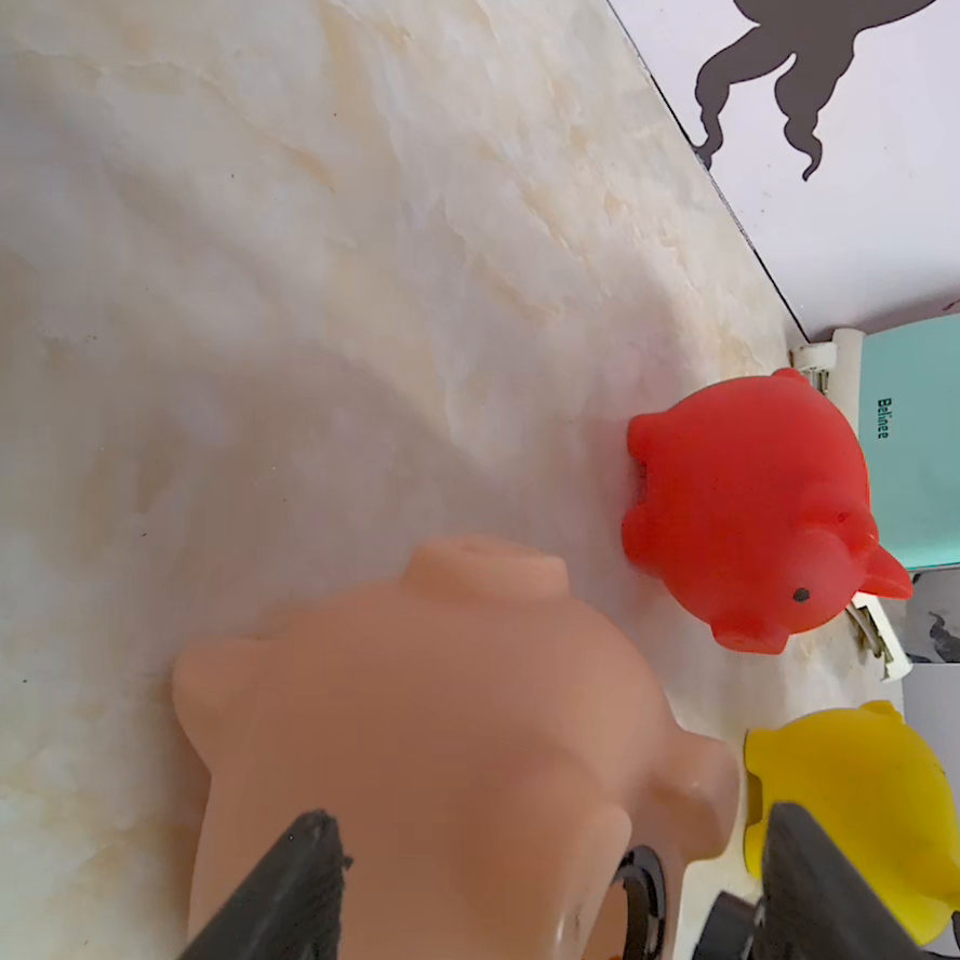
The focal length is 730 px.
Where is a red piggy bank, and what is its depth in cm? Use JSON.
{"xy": [748, 524], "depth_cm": 30.0}
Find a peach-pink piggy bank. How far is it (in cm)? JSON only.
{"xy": [453, 708], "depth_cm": 12.6}
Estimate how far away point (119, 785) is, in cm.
15.7
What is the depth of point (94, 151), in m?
0.170
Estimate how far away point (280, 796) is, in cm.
12.7
